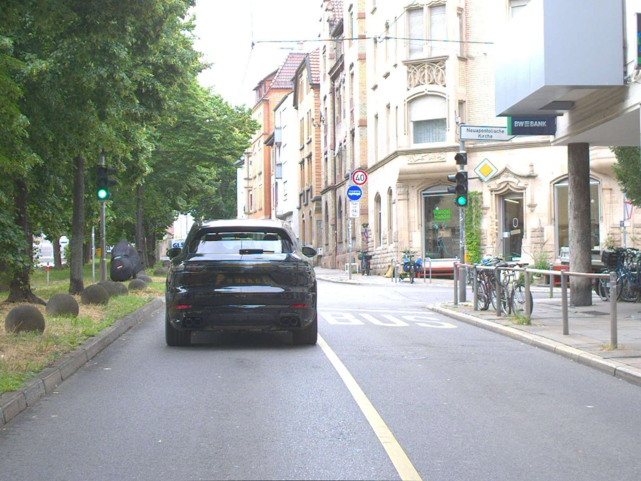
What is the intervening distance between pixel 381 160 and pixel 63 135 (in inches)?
1623

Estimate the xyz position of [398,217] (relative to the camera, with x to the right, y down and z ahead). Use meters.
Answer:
(3.21, -0.93, 57.13)

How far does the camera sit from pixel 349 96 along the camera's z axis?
252 ft

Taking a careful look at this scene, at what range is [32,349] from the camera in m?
15.0

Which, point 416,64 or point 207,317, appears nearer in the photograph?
point 207,317

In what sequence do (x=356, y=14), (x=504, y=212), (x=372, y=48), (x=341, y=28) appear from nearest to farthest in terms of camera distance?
(x=504, y=212) → (x=372, y=48) → (x=356, y=14) → (x=341, y=28)

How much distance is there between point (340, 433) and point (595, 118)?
17.1m

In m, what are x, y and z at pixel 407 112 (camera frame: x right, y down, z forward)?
(3.42, -4.99, 54.19)

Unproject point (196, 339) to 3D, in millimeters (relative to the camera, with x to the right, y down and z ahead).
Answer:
(-1560, 1241, 17326)

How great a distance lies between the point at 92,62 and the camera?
854 inches

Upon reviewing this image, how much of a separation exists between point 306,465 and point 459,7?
1758 inches

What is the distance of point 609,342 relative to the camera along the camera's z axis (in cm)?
1805

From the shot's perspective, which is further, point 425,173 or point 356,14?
point 356,14

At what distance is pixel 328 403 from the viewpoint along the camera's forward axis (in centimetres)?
1203

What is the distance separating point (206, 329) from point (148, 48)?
6.94 meters

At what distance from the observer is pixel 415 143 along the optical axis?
53.0m

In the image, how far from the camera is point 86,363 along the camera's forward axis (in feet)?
48.5

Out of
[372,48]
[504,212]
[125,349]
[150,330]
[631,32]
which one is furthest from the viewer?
[372,48]

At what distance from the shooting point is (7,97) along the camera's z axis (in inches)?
674

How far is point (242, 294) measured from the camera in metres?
16.7

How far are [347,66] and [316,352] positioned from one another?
2294 inches

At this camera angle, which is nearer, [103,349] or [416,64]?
[103,349]

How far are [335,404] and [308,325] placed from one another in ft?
16.5
